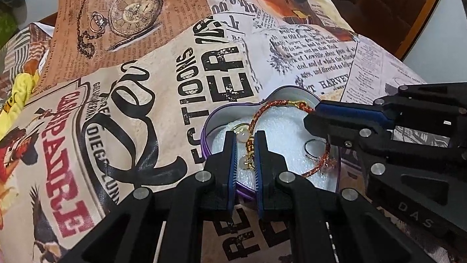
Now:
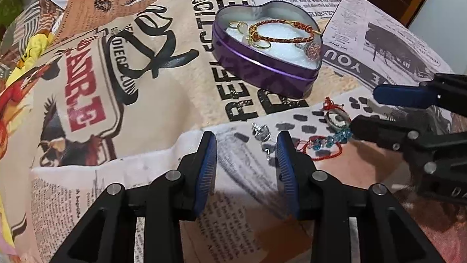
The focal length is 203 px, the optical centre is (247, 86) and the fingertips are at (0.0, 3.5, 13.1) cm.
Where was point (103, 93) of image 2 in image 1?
[86, 197]
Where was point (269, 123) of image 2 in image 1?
[271, 258]
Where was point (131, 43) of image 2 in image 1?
[108, 130]
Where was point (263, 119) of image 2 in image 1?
[265, 253]
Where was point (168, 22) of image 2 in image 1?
[150, 99]
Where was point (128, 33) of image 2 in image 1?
[104, 117]
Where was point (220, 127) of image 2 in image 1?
out of view
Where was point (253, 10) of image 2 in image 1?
[254, 109]
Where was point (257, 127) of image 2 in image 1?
out of view
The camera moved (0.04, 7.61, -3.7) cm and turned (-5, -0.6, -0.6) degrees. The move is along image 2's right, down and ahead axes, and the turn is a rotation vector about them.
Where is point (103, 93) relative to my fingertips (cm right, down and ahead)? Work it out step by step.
Same point in image 1: (86, 197)
Lens distortion: too large to triangulate
Estimated depth: about 15.6 cm
Right of the camera: about -13.6 cm
Down from the camera: about 0.6 cm
Offset = (right, down, depth) - fingertips = (-13.6, 0.6, 15.6) - (0.0, 3.5, 13.1) = (-13.6, -2.9, 2.5) cm
Is that point where the fingertips would close? no
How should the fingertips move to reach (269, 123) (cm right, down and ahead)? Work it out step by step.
Same point in image 1: (271, 258)
Lens distortion: too large to triangulate
Estimated depth: about 14.3 cm
Right of the camera = (x - centre x) * depth / focal length = (269 - 247) * 14.3 / 203 = 1.5 cm
Down from the camera = (y - centre y) * depth / focal length = (123 - 86) * 14.3 / 203 = 2.6 cm
Offset = (right, down, depth) - fingertips = (1.5, 2.6, 14.3) - (0.0, 3.5, 13.1) = (1.5, -0.9, 1.2) cm
Is that point where the fingertips would close? maybe
